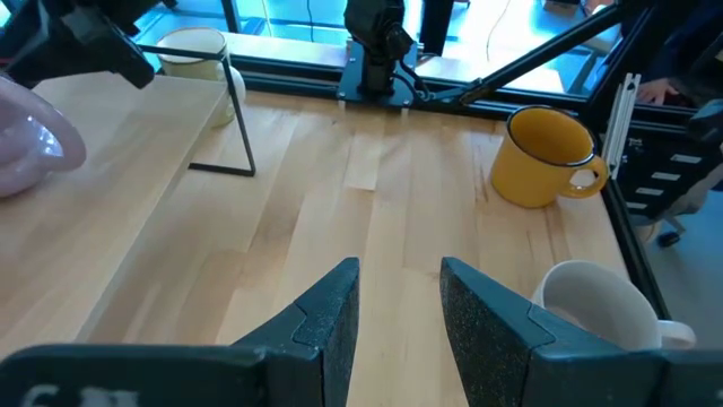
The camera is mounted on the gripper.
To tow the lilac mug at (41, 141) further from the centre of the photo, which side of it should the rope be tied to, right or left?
left
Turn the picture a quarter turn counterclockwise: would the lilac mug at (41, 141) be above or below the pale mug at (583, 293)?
below
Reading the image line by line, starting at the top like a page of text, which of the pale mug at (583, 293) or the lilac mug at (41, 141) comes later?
the pale mug
